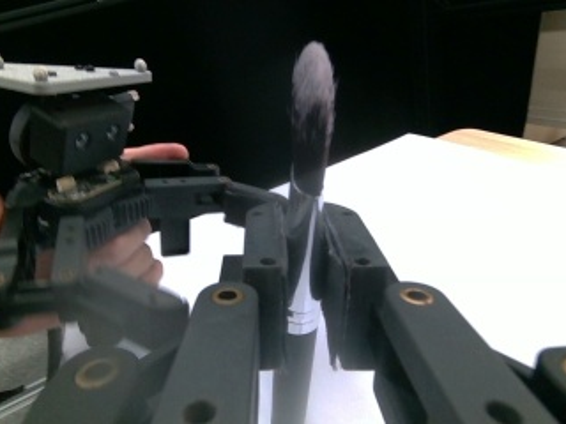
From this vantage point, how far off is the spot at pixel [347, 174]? 50.7cm.
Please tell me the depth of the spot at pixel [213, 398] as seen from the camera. 4.4cm.
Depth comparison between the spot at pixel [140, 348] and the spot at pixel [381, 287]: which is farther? The spot at pixel [140, 348].
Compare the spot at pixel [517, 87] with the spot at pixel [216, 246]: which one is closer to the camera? The spot at pixel [216, 246].
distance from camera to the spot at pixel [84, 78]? 15.9cm.
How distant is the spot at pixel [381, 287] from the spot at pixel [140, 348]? 8.3cm.
